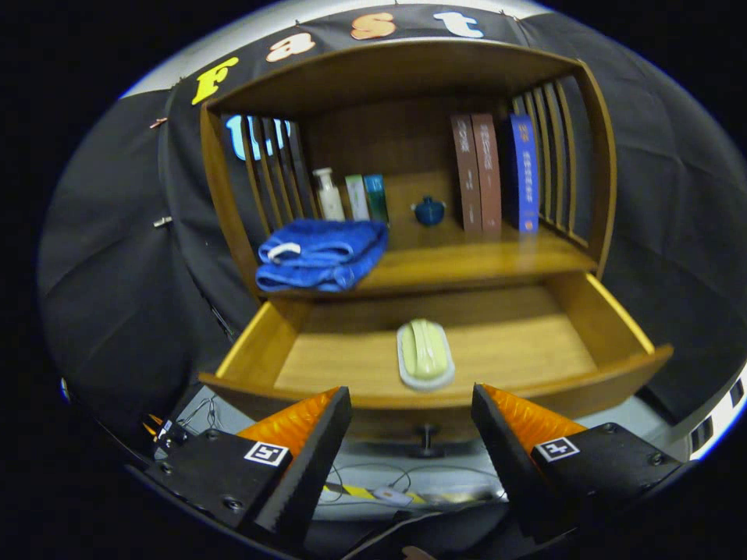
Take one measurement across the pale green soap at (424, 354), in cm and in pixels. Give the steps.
True size ~ 7.7 cm
Opposite edges: (398, 362), (450, 348)
Apparent size = sqrt((450 - 398)**2 + (362 - 348)**2) = 54 px
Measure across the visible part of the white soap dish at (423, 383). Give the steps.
True size ~ 7.7 cm
Opposite edges: (397, 361), (449, 348)
Apparent size = sqrt((449 - 397)**2 + (361 - 348)**2) = 54 px
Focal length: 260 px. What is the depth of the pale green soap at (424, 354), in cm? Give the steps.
Distance from the camera = focal length * true size / apparent size = 260 * 7.7 / 54 = 37.1 cm
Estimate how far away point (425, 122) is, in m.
0.488
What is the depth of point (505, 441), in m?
0.080
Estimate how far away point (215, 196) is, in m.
0.268
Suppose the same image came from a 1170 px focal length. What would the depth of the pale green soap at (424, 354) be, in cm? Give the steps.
Distance from the camera = focal length * true size / apparent size = 1170 * 7.7 / 54 = 166.8 cm
